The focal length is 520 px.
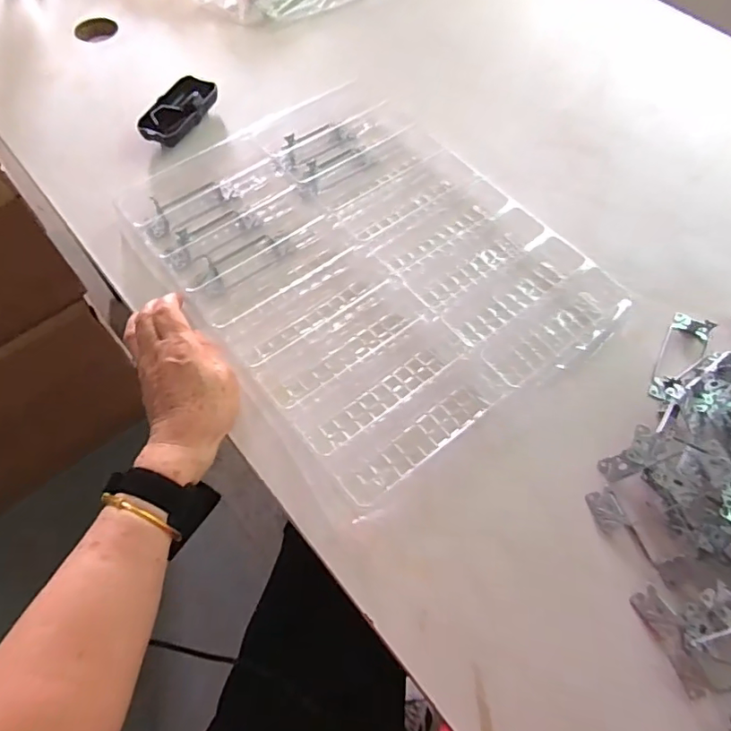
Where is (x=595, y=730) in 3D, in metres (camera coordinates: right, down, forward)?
(0.160, 0.255, 0.364)

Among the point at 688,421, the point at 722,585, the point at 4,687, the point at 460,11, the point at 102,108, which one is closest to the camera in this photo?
the point at 4,687

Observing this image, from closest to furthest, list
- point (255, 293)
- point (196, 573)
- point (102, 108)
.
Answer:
point (255, 293) < point (102, 108) < point (196, 573)

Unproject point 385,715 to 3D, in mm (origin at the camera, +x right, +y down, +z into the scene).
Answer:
(17, 304, 452)

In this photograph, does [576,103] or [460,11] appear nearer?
[576,103]

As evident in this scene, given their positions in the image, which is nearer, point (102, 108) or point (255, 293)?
point (255, 293)

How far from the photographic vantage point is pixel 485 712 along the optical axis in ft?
1.183

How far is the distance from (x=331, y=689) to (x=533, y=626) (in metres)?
0.200

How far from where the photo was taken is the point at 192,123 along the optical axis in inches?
24.37

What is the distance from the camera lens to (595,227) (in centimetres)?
58.1

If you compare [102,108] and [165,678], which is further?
[165,678]

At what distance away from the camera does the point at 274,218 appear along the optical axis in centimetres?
57.2

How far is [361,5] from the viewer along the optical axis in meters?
0.755

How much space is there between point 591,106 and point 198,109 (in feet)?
1.645

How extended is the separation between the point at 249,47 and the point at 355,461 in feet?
2.000

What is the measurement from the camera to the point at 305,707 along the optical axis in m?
0.468

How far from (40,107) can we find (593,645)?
2.699 ft

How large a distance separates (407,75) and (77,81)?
0.430m

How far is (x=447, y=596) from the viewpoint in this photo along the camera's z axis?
398 millimetres

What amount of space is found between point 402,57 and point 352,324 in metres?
0.436

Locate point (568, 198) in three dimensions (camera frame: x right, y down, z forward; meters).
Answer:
(0.235, -0.193, 0.602)

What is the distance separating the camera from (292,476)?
439 millimetres

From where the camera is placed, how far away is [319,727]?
0.458 meters
